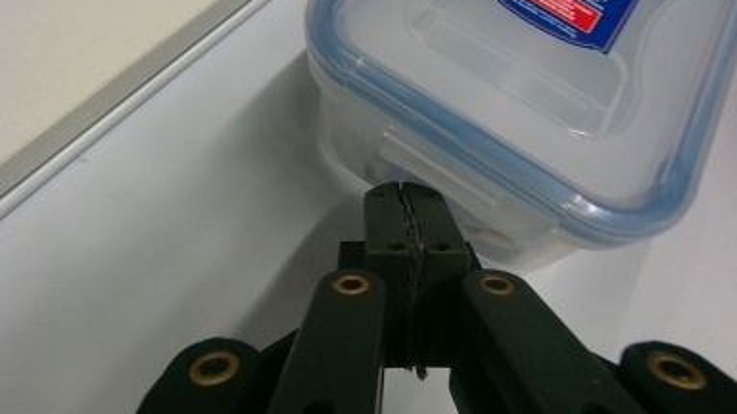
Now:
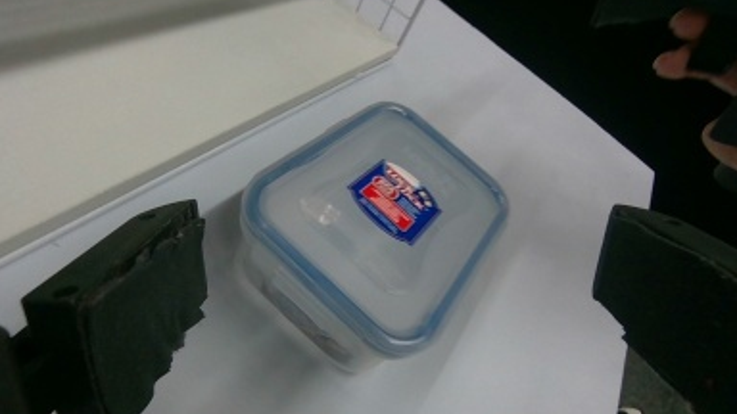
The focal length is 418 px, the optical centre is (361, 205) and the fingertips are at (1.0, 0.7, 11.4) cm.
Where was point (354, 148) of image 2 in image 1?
out of view
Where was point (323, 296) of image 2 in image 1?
[474, 157]
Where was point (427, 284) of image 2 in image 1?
[648, 115]
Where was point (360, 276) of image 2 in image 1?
[531, 115]
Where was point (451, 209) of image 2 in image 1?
out of view
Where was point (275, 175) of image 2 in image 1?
out of view
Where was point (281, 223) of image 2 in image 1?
[377, 51]
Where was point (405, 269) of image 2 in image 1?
[605, 93]
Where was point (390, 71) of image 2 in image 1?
out of view
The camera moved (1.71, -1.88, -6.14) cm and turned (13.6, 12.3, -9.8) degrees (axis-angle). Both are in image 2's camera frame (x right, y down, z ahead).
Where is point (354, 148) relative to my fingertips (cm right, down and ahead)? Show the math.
In image 1: out of view, so can't triangulate
Estimated depth ≈ 19.5 cm
Right of the camera = (x − centre x) × depth ÷ focal length = (354 − 361) × 19.5 ÷ 418 = -0.3 cm
Down from the camera = (y − centre y) × depth ÷ focal length = (148 − 205) × 19.5 ÷ 418 = -2.7 cm
Offset = (right, down, depth) − fingertips = (-0.3, -2.7, 19.5) − (1.0, 0.7, 11.4) = (-1.3, -3.4, 8.1) cm
Between the fingers? no
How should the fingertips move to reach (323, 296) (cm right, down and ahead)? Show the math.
In image 1: (474, 157)
Lens distortion: small
Corrected for the turn = (474, 157) rotated by (-13.6, -12.3, 9.8) degrees = (380, 268)
Shift in x = 380 − 323 = 57 px
Pixels from centre = 380 − 361 = 19 px
Depth = (focal length × move right − pixels from centre × move ahead) ÷ shift = (418 × 1.71 − 19 × (-6.14)) ÷ 57 = (714.78 − (-116.66)) ÷ 57 = 831.44 ÷ 57 = 14.6 cm
Right of the camera = (x − centre x) × depth ÷ focal length = (323 − 361) × 14.6 ÷ 418 = -1.3 cm
Down from the camera = (y − centre y) × depth ÷ focal length = (296 − 205) × 14.6 ÷ 418 = 3.2 cm
Offset = (right, down, depth) − fingertips = (-1.3, 3.2, 14.6) − (1.0, 0.7, 11.4) = (-2.3, 2.5, 3.2) cm
Between the fingers? no
